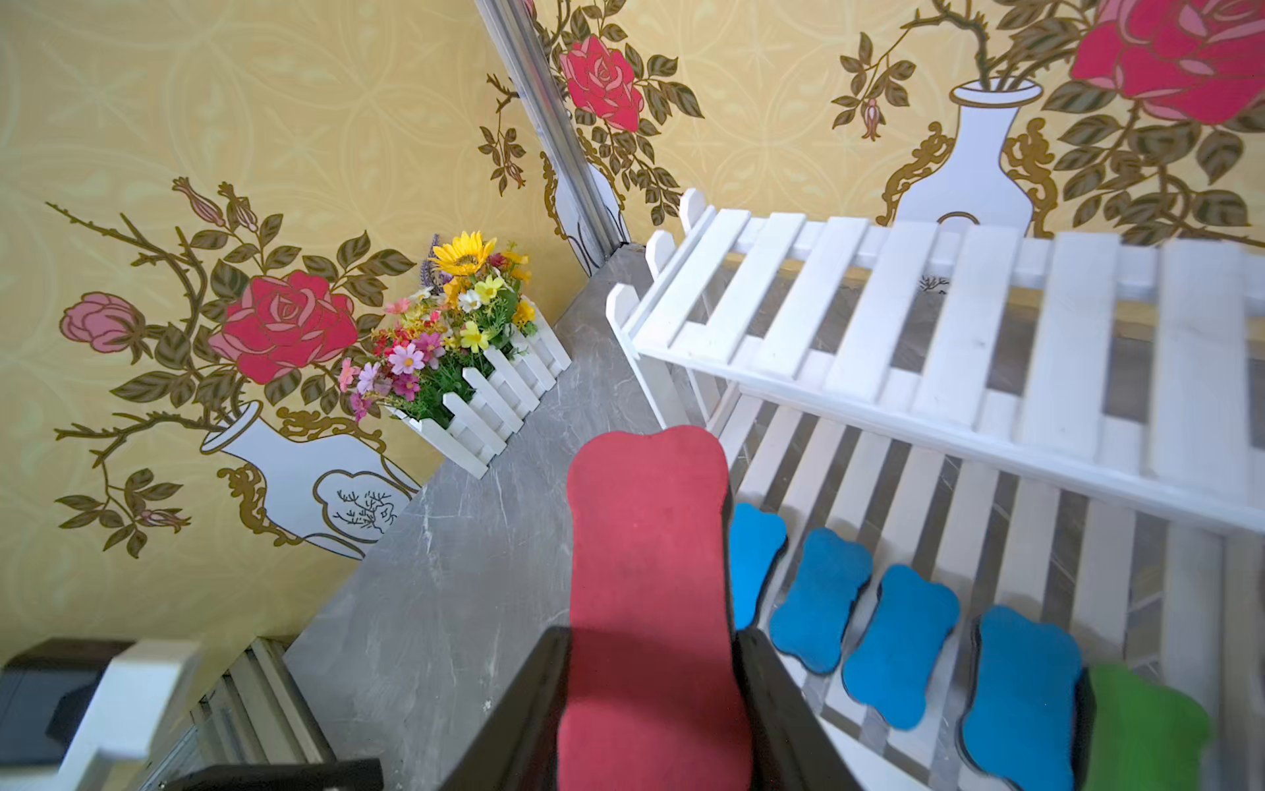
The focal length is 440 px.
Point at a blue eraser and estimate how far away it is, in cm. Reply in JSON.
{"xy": [889, 668], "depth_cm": 21.8}
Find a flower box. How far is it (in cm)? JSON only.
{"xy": [489, 416], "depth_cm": 56.9}
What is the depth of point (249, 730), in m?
0.466
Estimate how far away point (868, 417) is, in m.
0.165
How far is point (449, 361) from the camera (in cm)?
51.5
